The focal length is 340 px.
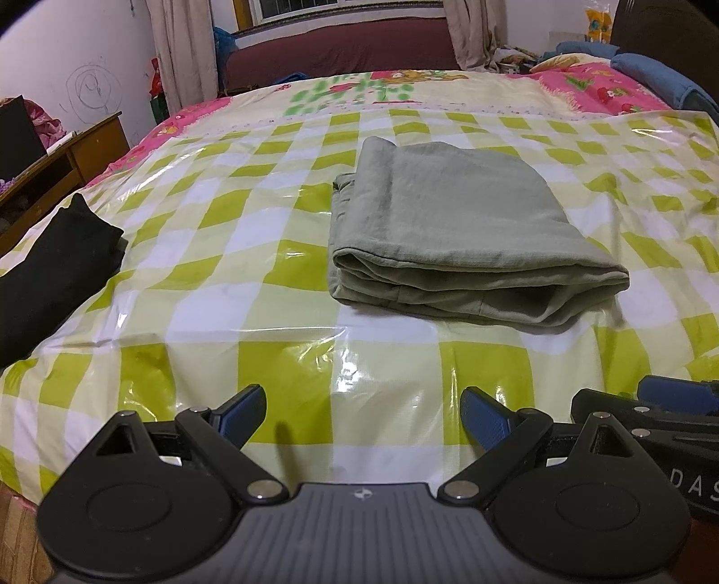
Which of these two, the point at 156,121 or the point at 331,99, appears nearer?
the point at 331,99

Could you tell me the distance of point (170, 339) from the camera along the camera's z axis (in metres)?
0.189

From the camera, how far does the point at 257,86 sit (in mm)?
1749

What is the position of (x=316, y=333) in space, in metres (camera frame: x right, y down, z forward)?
(-0.024, 0.012, 0.183)

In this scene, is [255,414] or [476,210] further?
[476,210]

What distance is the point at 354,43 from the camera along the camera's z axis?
1573mm

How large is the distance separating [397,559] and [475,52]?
2.255m

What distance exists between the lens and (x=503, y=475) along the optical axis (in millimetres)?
61

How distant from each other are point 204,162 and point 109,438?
0.500 m

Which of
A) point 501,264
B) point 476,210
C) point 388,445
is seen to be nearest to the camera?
point 388,445

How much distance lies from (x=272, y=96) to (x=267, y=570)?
3.698 ft

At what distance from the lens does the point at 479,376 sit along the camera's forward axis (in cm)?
16.6

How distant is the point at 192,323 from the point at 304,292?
7.7cm

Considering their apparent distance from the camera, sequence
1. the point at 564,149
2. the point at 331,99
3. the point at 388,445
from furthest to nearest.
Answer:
the point at 331,99
the point at 564,149
the point at 388,445

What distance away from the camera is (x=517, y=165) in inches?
11.80

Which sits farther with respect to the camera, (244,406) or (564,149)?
(564,149)

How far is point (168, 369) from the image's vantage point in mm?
188

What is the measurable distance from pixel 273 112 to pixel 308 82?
469 mm

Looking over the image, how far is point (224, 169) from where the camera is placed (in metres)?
0.412

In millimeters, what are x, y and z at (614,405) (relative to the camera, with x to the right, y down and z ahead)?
(106, 40, 106)

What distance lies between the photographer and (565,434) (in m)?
0.080

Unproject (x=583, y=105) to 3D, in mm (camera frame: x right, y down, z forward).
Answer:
(533, -489, 548)
